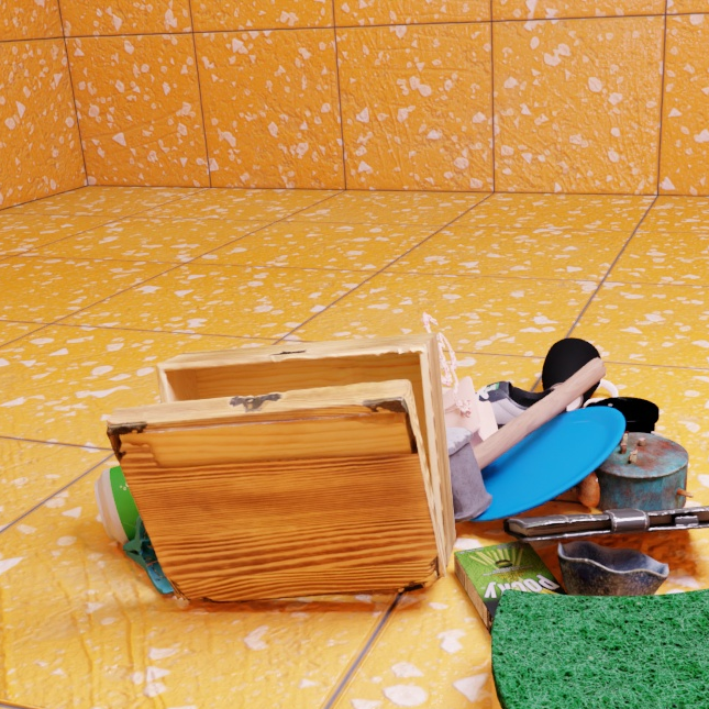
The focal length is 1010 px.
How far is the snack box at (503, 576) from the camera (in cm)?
99.1
